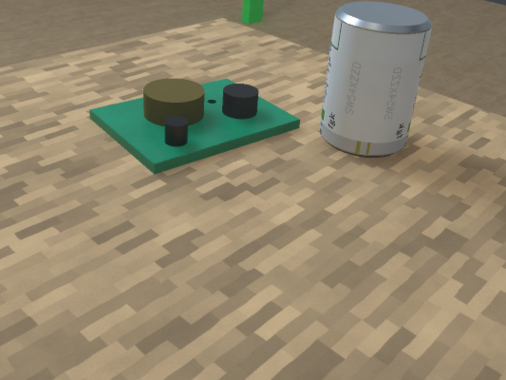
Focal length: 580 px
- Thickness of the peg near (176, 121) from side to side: 0.7 in
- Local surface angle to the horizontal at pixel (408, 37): 88°
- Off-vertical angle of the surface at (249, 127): 90°
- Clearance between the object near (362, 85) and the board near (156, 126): 0.7 in
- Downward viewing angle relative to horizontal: 33°
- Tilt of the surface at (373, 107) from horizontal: 90°
